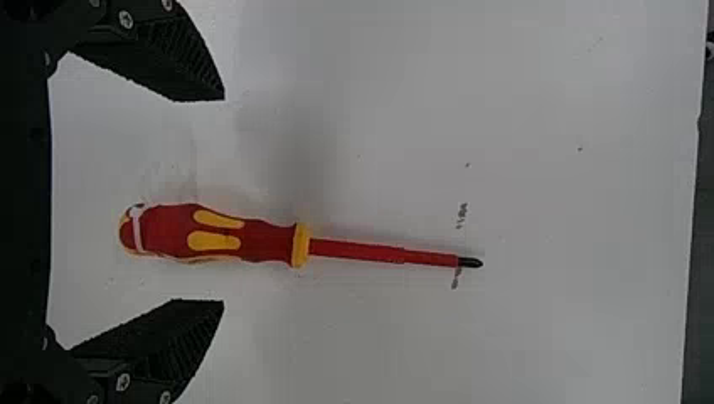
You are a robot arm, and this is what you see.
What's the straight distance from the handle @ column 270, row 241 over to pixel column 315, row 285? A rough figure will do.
~4 centimeters
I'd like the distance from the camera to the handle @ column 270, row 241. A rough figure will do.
~20 centimeters
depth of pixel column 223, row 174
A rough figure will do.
~21 centimeters
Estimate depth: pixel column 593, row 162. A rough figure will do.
~21 centimeters
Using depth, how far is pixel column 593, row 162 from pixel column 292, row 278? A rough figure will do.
~19 centimeters
